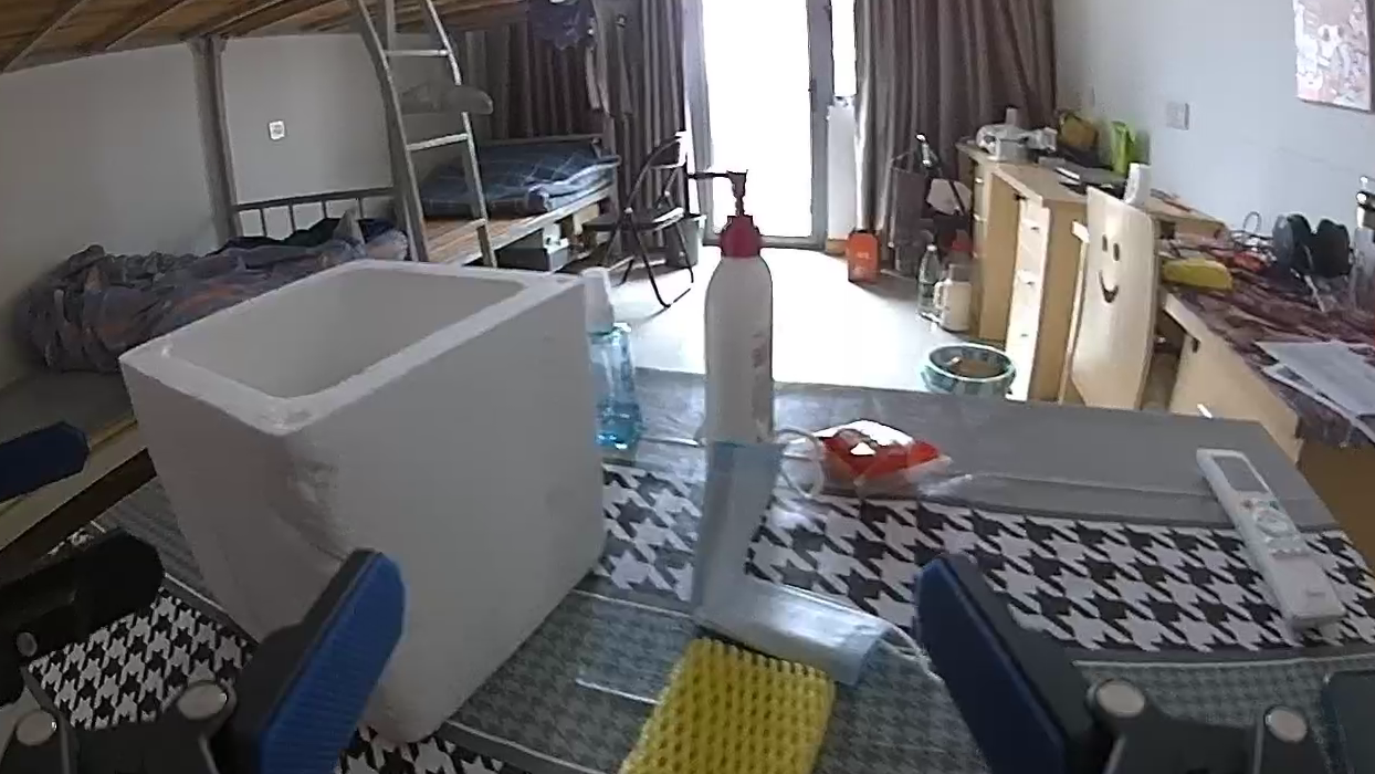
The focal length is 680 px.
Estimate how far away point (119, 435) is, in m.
1.157
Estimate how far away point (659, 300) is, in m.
3.105
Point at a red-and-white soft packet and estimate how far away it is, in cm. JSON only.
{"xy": [880, 457], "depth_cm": 41.0}
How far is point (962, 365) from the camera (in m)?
1.742
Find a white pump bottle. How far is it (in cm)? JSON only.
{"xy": [738, 336], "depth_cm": 39.5}
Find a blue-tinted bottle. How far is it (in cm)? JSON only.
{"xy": [613, 378], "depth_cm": 47.9}
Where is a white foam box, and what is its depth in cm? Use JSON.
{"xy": [392, 457], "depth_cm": 22.2}
